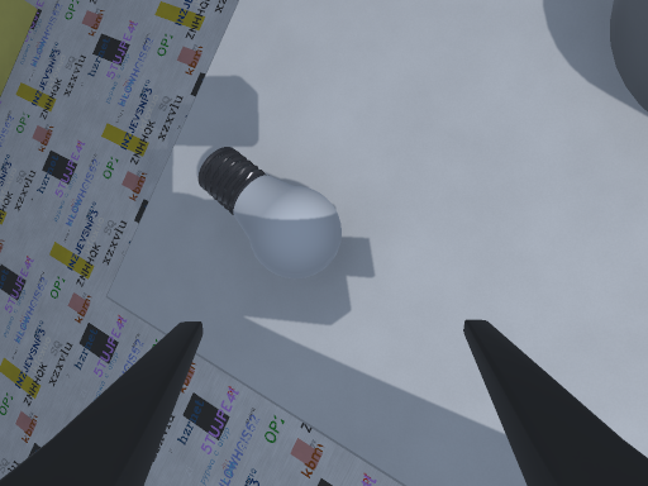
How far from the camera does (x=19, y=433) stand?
1.093m

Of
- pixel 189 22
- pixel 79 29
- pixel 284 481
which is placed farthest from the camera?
pixel 79 29

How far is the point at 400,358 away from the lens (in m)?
0.211

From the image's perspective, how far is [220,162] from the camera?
21.2 cm

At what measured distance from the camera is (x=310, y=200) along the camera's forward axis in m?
0.194

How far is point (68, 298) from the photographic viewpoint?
1.086 metres

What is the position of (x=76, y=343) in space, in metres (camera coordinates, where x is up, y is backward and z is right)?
(-0.237, -1.068, -0.584)

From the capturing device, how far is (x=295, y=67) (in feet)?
0.787

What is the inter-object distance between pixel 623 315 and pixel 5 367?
1.339m

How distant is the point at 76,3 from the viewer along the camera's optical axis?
1.164 m

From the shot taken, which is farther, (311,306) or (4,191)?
(4,191)

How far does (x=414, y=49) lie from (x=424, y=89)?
21 millimetres

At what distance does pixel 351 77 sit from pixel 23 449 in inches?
49.90

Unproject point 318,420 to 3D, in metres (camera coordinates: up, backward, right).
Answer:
(-0.086, -0.219, -0.003)

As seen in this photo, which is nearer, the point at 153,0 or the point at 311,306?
the point at 311,306

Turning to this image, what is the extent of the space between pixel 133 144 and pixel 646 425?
1.106 meters

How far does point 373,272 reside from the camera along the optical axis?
0.715 feet
